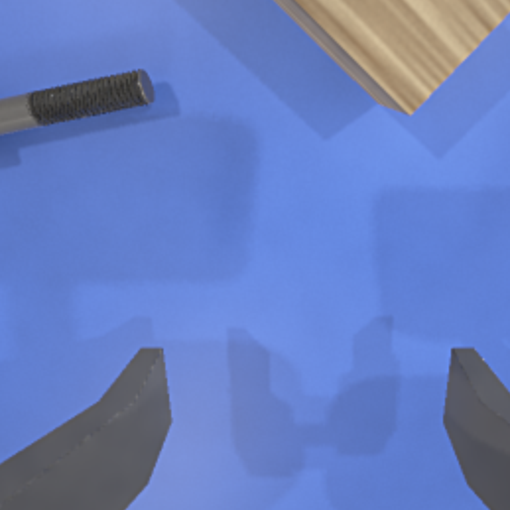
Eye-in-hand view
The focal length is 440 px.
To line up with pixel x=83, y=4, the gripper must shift left.
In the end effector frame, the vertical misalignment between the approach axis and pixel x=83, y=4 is 8.0 centimetres up.
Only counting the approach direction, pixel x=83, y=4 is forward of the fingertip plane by 3.1 centimetres.
